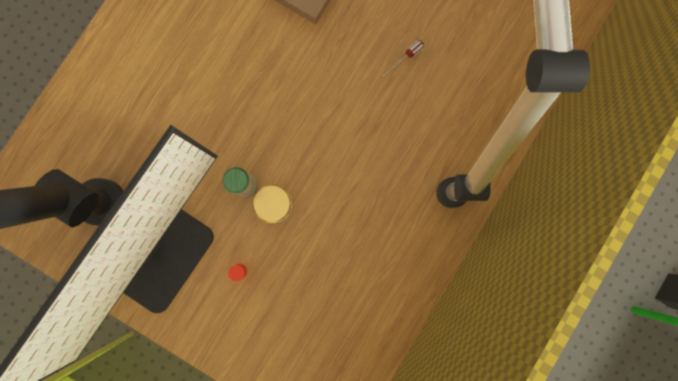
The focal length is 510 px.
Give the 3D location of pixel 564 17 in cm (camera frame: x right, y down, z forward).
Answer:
(27.5, -21.1, 61.9)

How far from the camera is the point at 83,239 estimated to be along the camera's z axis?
111.7 centimetres

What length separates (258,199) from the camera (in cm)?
110.0

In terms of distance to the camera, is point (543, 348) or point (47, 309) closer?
point (543, 348)

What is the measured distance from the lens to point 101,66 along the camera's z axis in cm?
114.5

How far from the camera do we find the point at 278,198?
1.10 meters

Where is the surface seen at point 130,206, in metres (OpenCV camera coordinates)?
(-0.322, 0.025, 0.782)

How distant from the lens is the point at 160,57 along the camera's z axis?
1150 millimetres

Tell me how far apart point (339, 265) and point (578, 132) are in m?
0.56

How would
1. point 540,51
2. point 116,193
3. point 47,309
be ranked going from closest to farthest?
point 540,51 < point 47,309 < point 116,193

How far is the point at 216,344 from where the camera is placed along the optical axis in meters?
1.11

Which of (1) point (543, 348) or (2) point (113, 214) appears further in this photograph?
(2) point (113, 214)

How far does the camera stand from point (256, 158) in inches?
44.94

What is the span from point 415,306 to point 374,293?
0.319 feet

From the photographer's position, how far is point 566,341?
24.34 inches

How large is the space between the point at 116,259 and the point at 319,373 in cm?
50.5

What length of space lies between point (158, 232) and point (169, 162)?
241 mm

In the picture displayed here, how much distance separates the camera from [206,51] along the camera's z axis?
45.45 inches

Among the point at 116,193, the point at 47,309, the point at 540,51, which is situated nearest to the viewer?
the point at 540,51

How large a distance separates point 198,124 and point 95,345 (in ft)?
3.73

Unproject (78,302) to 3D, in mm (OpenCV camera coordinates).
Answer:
(-426, 182, 828)

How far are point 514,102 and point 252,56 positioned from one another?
2.005ft
